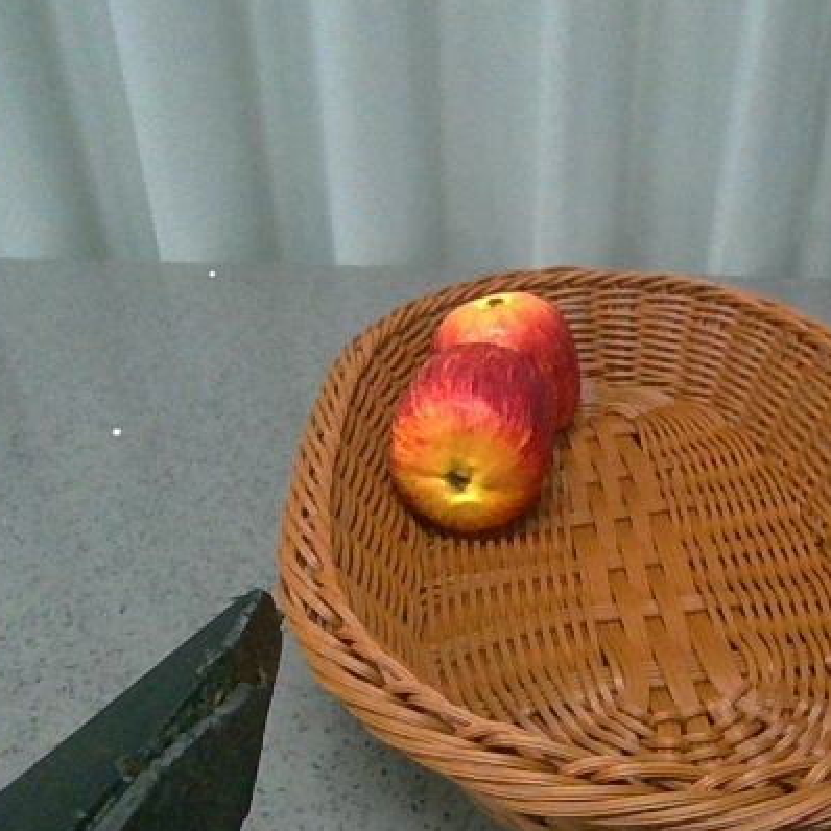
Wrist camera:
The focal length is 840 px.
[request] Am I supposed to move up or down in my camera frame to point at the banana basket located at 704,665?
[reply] down
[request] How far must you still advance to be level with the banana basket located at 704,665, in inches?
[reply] 5.1 in
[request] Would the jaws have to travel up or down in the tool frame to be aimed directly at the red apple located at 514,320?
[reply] down
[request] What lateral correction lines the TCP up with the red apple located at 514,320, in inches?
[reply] left by 0.8 in
